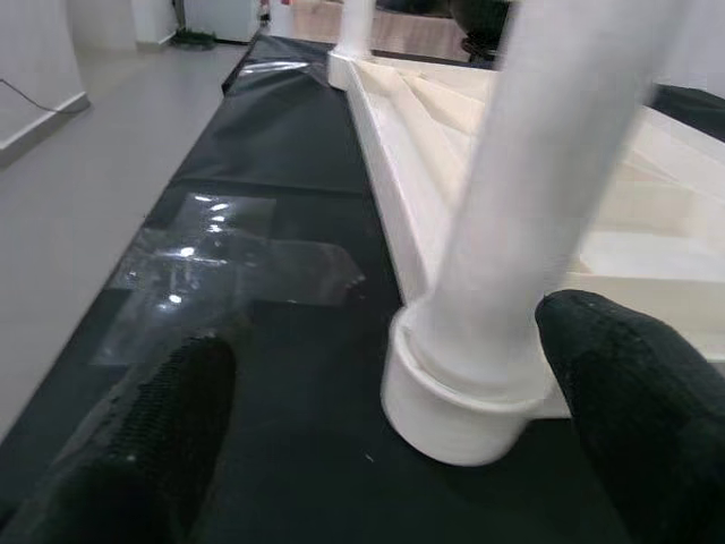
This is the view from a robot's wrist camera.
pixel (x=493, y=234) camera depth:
0.14 metres.
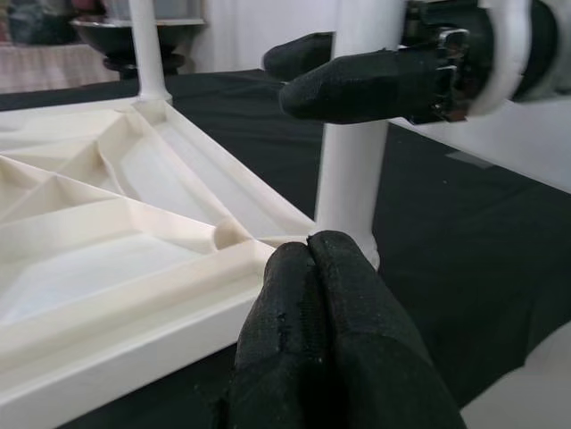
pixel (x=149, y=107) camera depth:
0.55 metres.
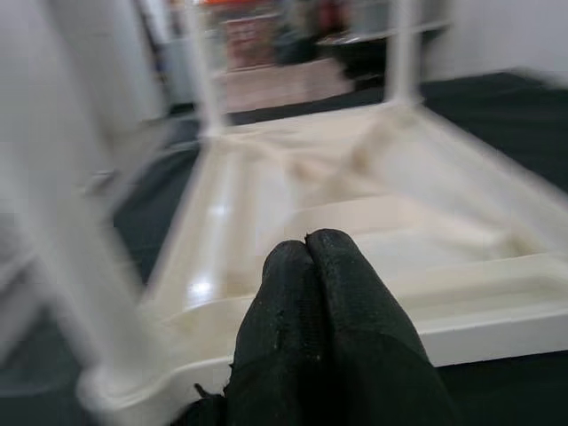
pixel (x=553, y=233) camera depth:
0.27 metres.
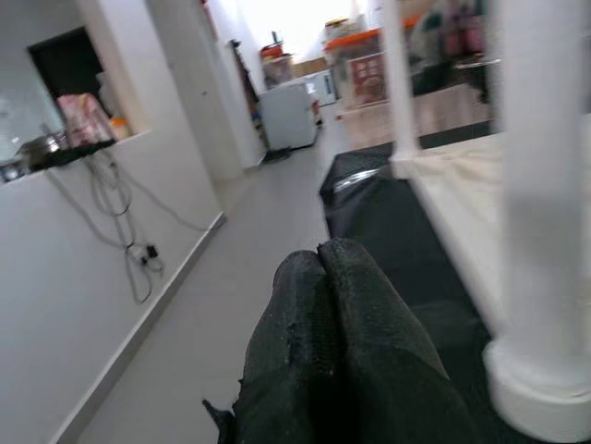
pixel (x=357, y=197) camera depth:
0.61 metres.
